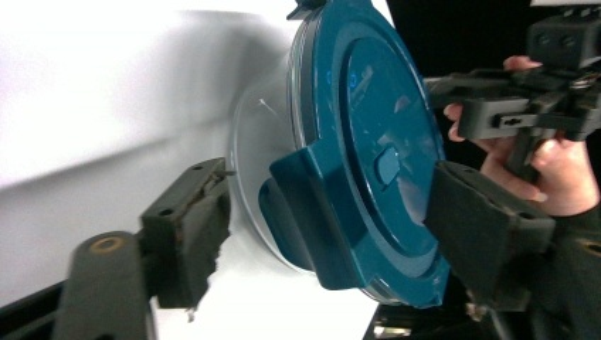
> Estimate how far from the lens point (184,183) is. (Unit: inches)
3.1 in.
> If I'm looking through this camera, how far away is point (391,261)? (Unit: inches)
4.6 in.
> Any idea how far point (184,183) is from point (67,102)? (Unit: inches)
2.5 in.
